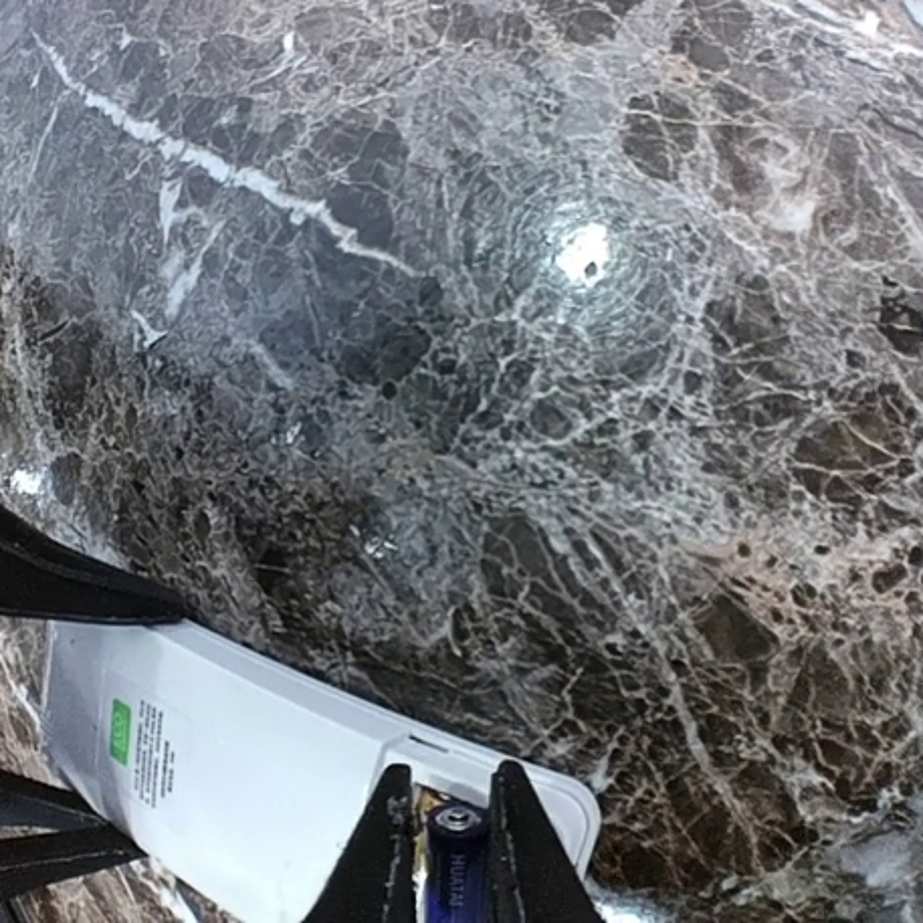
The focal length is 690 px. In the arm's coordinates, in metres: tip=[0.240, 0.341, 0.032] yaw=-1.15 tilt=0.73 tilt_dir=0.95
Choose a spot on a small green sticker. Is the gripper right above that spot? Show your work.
Small green sticker: at (120, 722)
Where the gripper would land: (468, 780)
Gap right in the picture: about -0.085 m
Gap up in the picture: about -0.004 m
Picture right, in the arm's axes = (cos(yaw), sin(yaw)) = (cos(-1.15), sin(-1.15)) = (0.408, -0.913)
Picture up, in the arm's axes = (-sin(yaw), cos(yaw)) = (0.913, 0.408)
Move = gap right * picture right + gap up * picture up = -0.085 * (0.408, -0.913) + (-0.004) * (0.913, 0.408) = (-0.038, 0.076) m
Target = tip + move = (0.240, 0.341) + (-0.038, 0.076) = (0.202, 0.417) m
Length of the move = sqrt((-0.038)^2 + 0.076^2) = 0.085 m
Lined up (within 0.02 m)? 0.085 >= 0.02, so no
